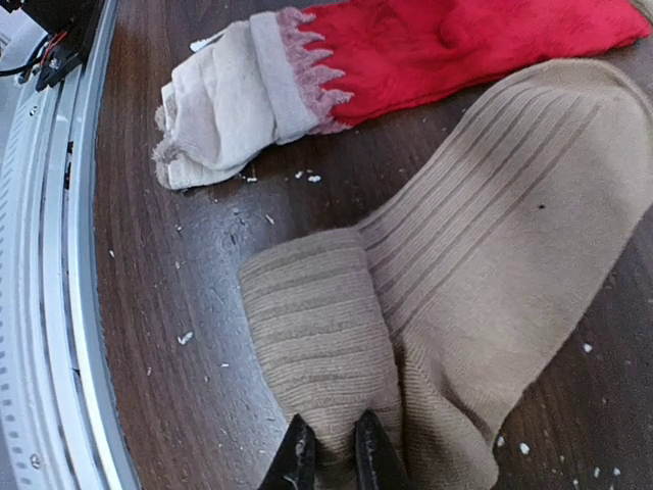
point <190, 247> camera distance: 14cm
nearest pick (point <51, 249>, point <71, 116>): point <51, 249>
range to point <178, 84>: 15cm
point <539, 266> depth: 10cm
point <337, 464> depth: 8cm
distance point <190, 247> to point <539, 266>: 14cm
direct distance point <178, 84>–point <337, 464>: 17cm
